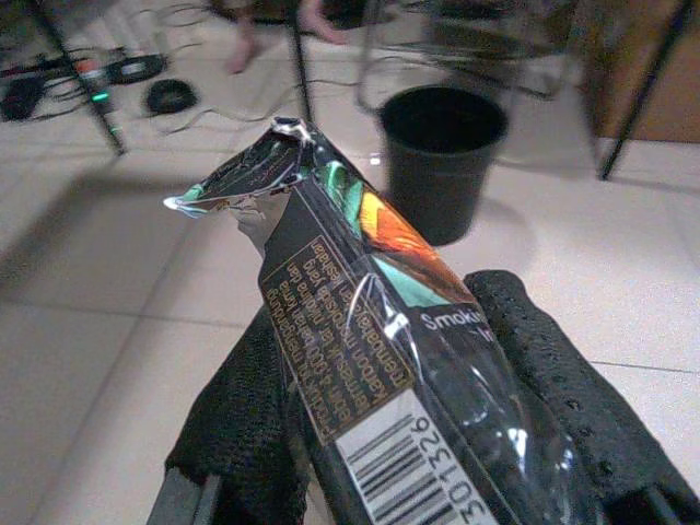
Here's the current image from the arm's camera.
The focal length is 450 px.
Q1. How far is pixel (513, 283) from me, looking through this camera?
A1. 0.077m.

Q2. What's the depth to pixel (395, 422)?
A2. 0.063m.

Q3. Range to pixel (190, 292)?
A3. 0.871m.

